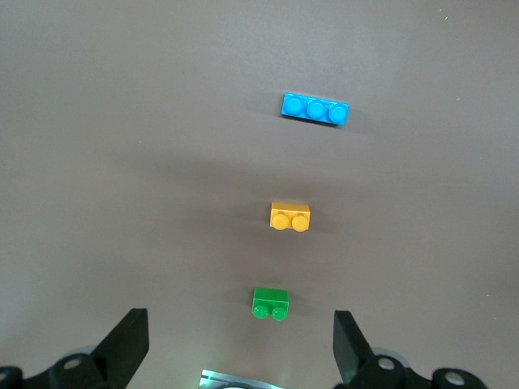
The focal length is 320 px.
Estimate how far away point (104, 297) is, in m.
0.60
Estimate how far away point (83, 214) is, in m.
0.56
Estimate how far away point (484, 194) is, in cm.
51.9
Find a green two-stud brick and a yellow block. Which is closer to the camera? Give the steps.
Green two-stud brick: at (271, 303), depth ≈ 55.0 cm
Yellow block: at (289, 217), depth ≈ 49.8 cm
Depths: 49.8 < 55.0
Closer to the camera: yellow block
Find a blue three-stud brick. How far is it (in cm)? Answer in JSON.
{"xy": [315, 109], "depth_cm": 44.3}
